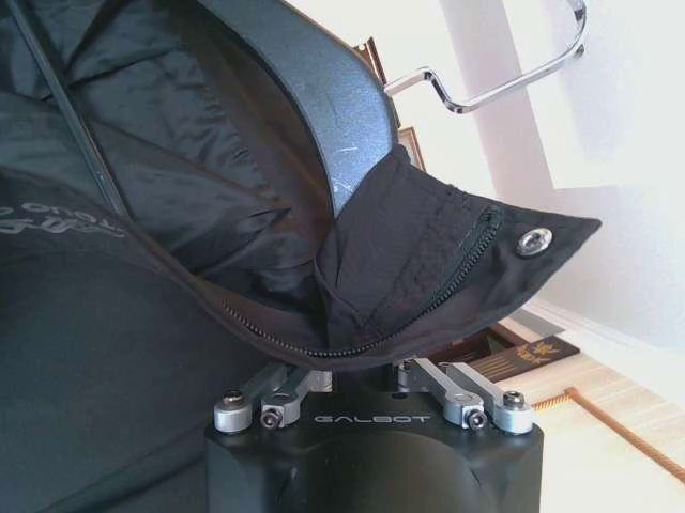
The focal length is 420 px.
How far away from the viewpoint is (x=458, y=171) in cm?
364.1

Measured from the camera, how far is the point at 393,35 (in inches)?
137.20

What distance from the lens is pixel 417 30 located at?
3.489 m

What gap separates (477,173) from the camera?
3.644 meters
